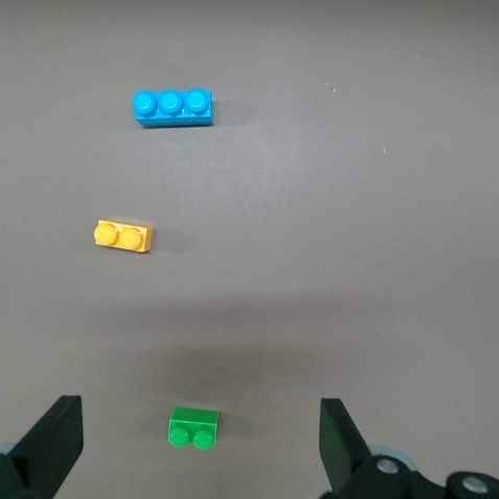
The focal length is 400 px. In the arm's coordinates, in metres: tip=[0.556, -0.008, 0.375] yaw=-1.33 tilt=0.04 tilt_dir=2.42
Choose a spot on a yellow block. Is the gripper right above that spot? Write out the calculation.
Yellow block: at (115, 234)
Spot straight below the gripper: (230, 268)
Error right in the picture: about -0.140 m
Error up in the picture: about 0.052 m
Picture right, in the arm's axes = (cos(yaw), sin(yaw)) = (cos(-1.33), sin(-1.33)) = (0.238, -0.971)
Picture up, in the arm's axes = (-sin(yaw), cos(yaw)) = (0.971, 0.238)
Move = error right * picture right + error up * picture up = -0.140 * (0.238, -0.971) + 0.052 * (0.971, 0.238) = (0.017, 0.148) m
Goal = tip + move = (0.556, -0.008) + (0.017, 0.148) = (0.573, 0.140) m
Distance to move = sqrt(0.017^2 + 0.148^2) = 0.149 m
Lined up (within 0.02 m)? 0.149 >= 0.02, so no
